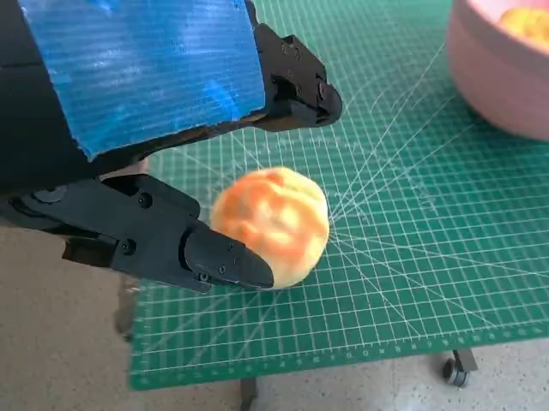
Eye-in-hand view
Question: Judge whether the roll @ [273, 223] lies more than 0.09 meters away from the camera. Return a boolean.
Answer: true

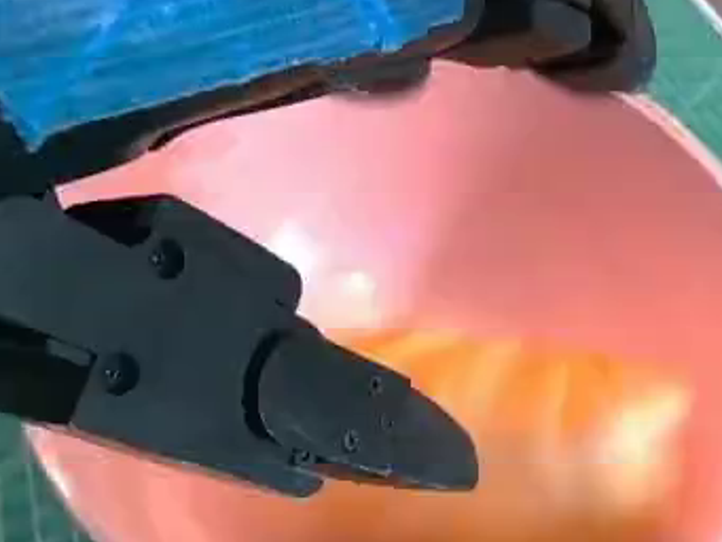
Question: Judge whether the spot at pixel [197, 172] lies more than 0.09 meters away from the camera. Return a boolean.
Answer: true

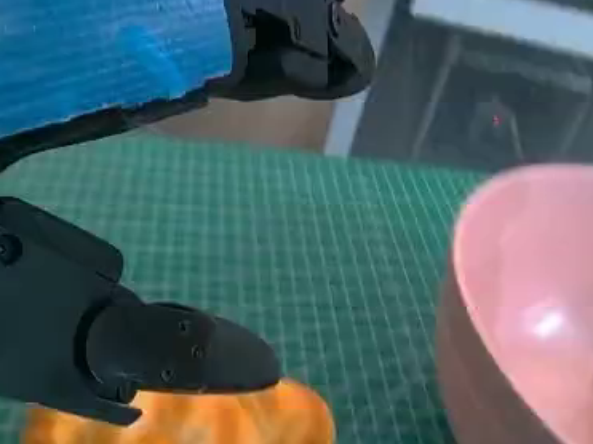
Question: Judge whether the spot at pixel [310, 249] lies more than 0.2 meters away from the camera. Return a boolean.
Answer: true

